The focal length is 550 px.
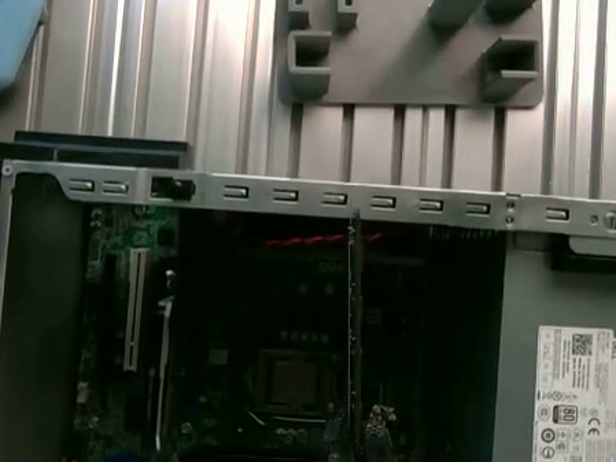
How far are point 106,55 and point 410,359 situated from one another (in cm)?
32.5

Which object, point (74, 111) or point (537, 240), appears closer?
point (537, 240)

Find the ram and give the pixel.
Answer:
(353, 302)

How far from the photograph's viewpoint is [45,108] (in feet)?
1.354

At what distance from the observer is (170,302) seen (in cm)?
33.2

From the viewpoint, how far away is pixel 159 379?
0.327 metres

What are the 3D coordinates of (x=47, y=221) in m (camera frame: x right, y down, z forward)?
(-0.158, -0.006, 0.331)

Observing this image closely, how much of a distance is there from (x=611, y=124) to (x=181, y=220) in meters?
0.340

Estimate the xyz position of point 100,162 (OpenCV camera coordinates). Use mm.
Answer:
(-100, -33, 265)

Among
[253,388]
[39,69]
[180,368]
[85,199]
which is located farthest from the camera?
[39,69]

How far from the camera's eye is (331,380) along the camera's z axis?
39.3 centimetres

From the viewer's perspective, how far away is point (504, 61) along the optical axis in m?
0.402

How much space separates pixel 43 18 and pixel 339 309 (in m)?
0.313

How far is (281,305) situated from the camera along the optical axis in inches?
15.64

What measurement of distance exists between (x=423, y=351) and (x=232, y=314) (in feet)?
0.468

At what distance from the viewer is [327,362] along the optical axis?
1.290 ft

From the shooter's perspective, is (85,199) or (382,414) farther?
(382,414)

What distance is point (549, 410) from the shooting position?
25.9 cm
